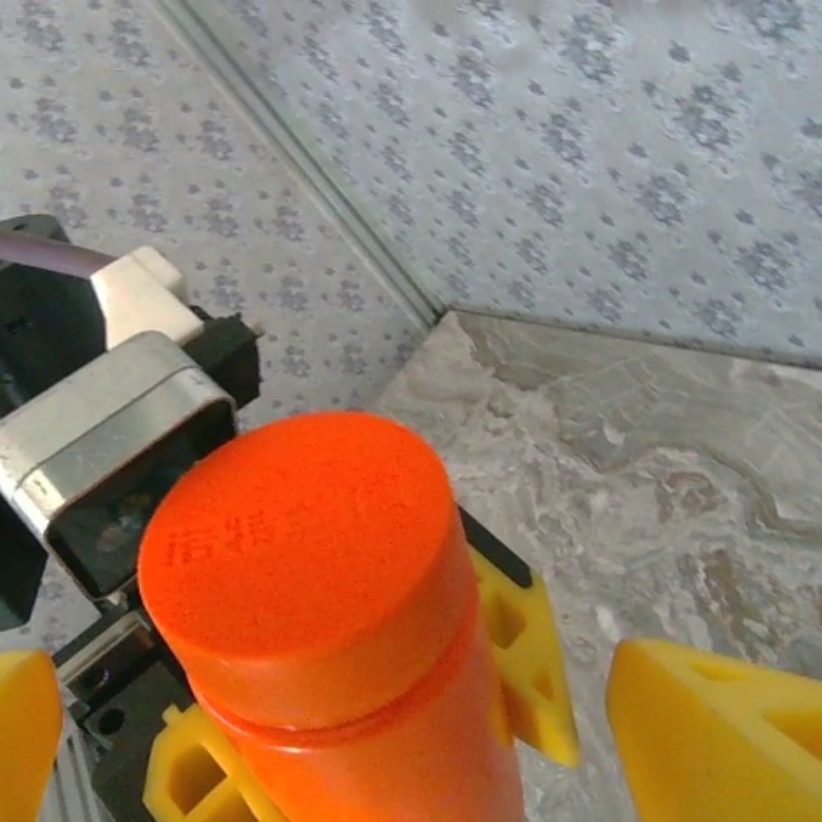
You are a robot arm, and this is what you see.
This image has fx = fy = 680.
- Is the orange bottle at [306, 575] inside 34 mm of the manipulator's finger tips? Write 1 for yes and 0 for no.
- 1
